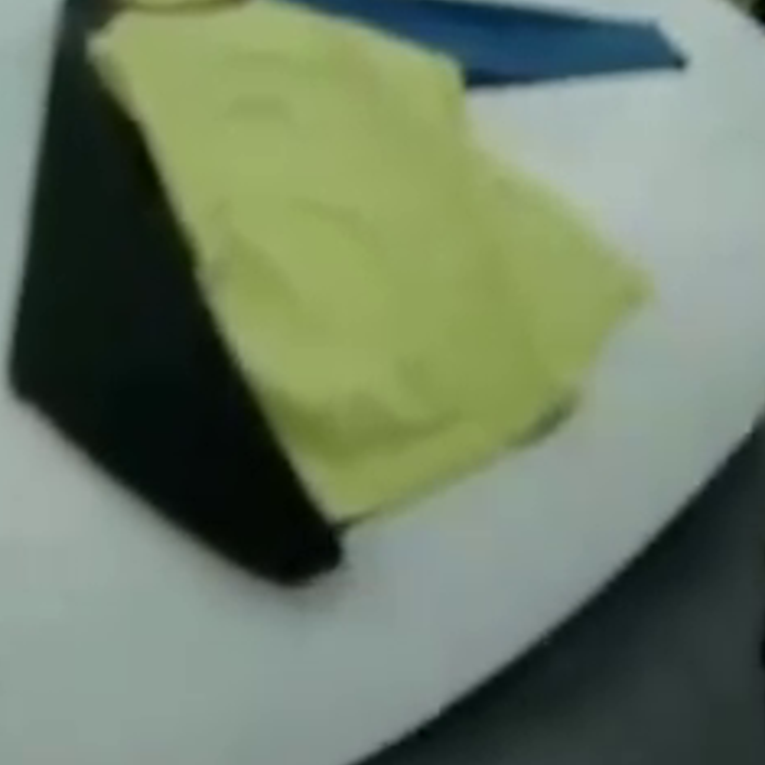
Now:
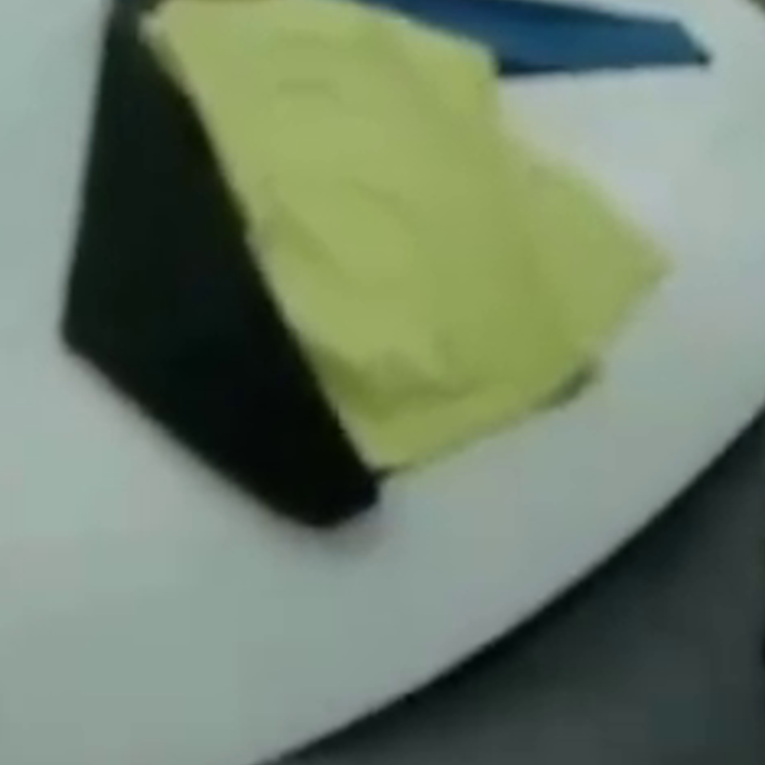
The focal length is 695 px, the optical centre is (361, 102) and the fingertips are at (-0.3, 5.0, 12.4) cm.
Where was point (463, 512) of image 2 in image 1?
[437, 560]
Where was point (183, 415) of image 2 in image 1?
[136, 468]
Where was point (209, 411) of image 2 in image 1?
[162, 462]
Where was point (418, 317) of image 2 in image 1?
[383, 351]
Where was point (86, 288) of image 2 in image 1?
[32, 325]
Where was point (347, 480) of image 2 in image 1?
[309, 534]
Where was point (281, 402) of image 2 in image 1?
[236, 451]
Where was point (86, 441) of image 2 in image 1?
[37, 489]
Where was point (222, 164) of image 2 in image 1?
[171, 194]
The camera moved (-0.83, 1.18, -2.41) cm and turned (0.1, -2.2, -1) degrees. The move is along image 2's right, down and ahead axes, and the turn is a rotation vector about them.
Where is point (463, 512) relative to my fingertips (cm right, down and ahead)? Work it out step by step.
In image 1: (437, 560)
Lens distortion: too large to triangulate
Depth by eye ≈ 27.7 cm
Right of the camera ≈ 4.7 cm
Down from the camera ≈ 18.9 cm
Offset = (right, down, depth) - fingertips = (4.7, 18.9, 27.7) - (-0.3, 5.0, 12.4) = (5.0, 13.9, 15.3) cm
Between the fingers? no
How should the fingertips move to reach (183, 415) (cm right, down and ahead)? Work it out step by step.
In image 1: (136, 468)
Lens distortion: too large to triangulate
Depth by eye ≈ 27.4 cm
Right of the camera ≈ -7.8 cm
Down from the camera ≈ 13.6 cm
Offset = (right, down, depth) - fingertips = (-7.8, 13.6, 27.4) - (-0.3, 5.0, 12.4) = (-7.5, 8.6, 15.0) cm
Between the fingers? no
